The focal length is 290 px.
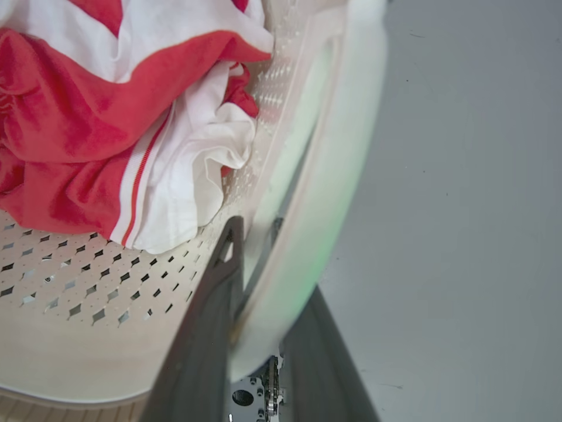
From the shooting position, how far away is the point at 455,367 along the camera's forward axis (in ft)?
1.574

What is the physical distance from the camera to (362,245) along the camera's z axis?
48.1 cm

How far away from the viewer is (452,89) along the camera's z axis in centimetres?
42.4

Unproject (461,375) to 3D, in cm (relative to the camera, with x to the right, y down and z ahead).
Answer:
(28.8, 26.3, 48.1)

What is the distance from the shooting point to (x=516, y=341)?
499mm

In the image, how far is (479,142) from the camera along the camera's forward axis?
1.469ft

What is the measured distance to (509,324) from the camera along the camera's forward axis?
50.5 cm

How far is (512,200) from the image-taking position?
1.560 ft

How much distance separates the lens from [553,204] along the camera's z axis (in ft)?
1.572

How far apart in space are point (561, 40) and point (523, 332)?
44.8 centimetres

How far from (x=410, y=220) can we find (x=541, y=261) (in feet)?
0.774

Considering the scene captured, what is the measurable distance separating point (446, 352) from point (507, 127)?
1.171ft

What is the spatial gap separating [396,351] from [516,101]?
0.413m

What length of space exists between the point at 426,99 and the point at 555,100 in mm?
194

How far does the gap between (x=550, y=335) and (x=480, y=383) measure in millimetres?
134

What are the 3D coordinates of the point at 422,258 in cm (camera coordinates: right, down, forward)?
(23.0, 7.7, 49.4)

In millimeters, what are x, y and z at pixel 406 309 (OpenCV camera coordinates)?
(209, 164, 503)

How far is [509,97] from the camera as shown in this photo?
431mm
